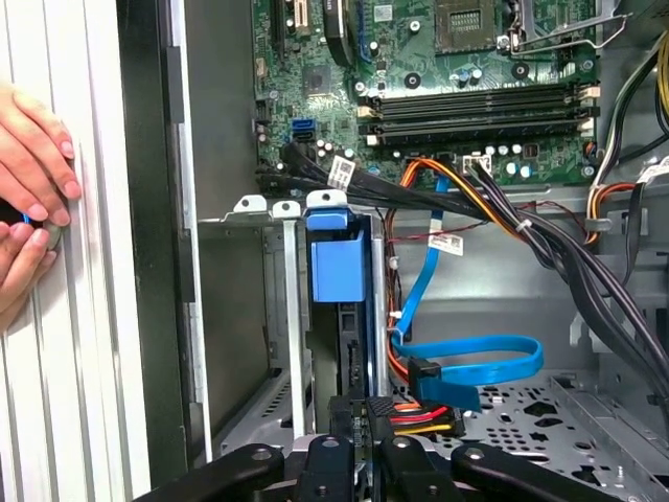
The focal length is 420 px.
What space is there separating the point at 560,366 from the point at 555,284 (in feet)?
0.208

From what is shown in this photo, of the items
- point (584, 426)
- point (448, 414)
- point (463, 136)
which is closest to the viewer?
point (448, 414)

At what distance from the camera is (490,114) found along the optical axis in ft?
0.954

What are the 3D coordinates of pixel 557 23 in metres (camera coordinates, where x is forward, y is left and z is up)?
(0.284, -0.157, 0.161)

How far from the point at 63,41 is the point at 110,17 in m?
0.051

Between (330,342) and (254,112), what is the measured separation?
0.203 meters

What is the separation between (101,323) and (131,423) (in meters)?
0.096

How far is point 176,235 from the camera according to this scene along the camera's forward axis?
0.175 m

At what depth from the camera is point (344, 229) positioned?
185 millimetres

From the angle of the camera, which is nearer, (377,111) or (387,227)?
(387,227)

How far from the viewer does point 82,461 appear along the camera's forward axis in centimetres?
39.2

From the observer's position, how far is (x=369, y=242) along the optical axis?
0.192 metres

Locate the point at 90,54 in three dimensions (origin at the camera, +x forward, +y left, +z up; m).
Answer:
(0.366, 0.215, 0.179)

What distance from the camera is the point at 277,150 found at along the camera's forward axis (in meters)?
0.321

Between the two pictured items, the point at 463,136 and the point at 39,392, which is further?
the point at 39,392

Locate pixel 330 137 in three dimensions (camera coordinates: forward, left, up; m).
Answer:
(0.315, 0.001, 0.090)

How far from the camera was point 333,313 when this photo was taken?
0.185 metres

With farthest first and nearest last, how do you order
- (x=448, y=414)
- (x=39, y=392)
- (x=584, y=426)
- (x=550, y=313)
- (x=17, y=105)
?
(x=39, y=392) → (x=17, y=105) → (x=550, y=313) → (x=584, y=426) → (x=448, y=414)

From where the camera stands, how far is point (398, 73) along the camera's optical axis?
305 mm

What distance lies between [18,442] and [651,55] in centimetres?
62.0

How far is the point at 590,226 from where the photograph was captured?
0.892 ft

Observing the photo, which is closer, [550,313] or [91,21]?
[550,313]

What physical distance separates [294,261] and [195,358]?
0.197 ft
